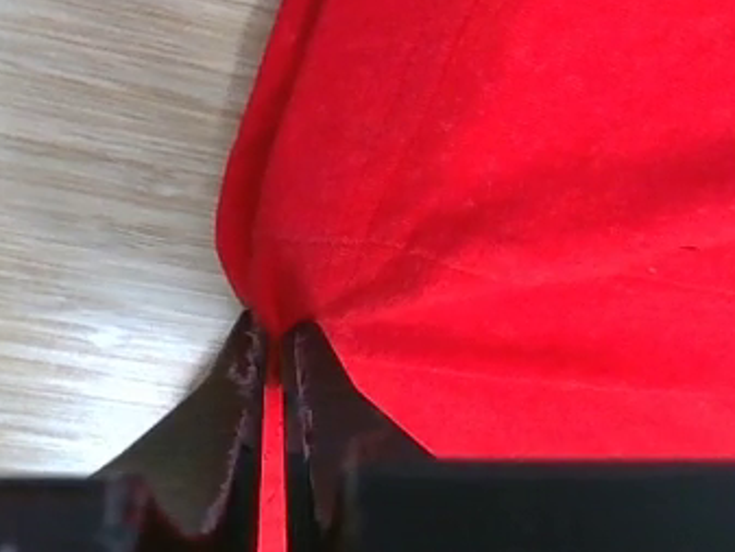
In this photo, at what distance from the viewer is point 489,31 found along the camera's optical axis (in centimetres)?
13.1

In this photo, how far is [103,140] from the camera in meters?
0.13

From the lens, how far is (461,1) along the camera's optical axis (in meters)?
0.13

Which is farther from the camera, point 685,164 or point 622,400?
point 622,400

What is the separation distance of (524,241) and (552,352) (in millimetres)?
31

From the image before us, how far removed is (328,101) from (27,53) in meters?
0.05

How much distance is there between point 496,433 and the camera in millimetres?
182

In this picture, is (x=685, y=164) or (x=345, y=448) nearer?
(x=345, y=448)

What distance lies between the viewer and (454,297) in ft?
0.52

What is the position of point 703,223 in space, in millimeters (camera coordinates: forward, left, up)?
(157, -60, 10)

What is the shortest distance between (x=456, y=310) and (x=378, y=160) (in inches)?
1.43

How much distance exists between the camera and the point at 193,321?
154 millimetres

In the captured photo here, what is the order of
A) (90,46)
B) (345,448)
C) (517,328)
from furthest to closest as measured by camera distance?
(517,328)
(90,46)
(345,448)

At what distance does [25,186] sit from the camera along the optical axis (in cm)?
13.2

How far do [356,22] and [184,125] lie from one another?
31 mm

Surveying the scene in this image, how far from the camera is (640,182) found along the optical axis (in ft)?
0.50

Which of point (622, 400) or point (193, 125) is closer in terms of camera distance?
point (193, 125)

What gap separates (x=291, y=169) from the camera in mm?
138

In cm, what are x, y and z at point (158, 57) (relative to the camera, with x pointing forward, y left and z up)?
(12.4, 3.1, 3.2)

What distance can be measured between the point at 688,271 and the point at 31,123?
4.77 inches

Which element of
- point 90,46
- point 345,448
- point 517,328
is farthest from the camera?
point 517,328

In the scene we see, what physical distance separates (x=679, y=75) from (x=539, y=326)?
53 millimetres

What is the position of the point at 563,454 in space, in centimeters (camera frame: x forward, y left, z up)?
(18.9, -4.2, -3.8)
